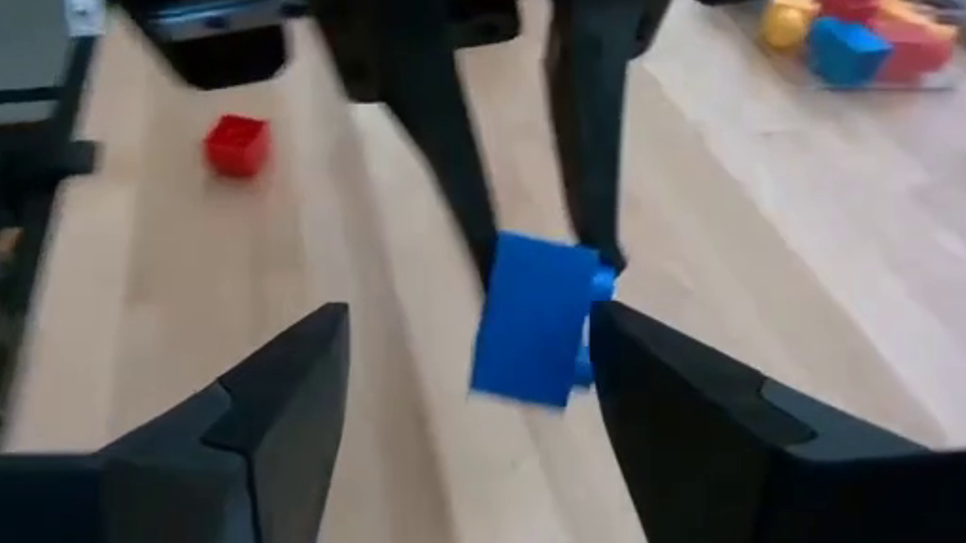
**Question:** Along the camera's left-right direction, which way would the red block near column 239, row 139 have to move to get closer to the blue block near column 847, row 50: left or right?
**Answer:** right

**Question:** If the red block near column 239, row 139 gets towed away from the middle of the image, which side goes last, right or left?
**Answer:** right

